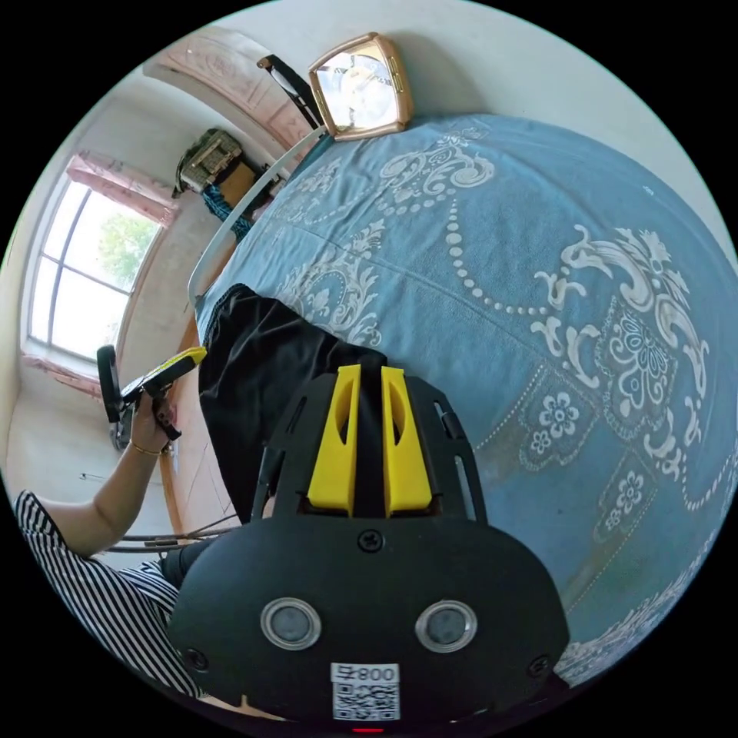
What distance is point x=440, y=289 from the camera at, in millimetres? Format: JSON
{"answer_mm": 235}
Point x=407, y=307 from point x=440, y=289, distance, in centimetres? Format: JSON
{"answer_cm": 4.6}
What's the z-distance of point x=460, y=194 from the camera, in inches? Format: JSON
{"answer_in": 9.7}
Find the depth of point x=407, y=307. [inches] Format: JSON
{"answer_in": 9.9}
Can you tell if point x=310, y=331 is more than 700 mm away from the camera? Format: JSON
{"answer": false}
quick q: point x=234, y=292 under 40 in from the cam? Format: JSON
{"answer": true}
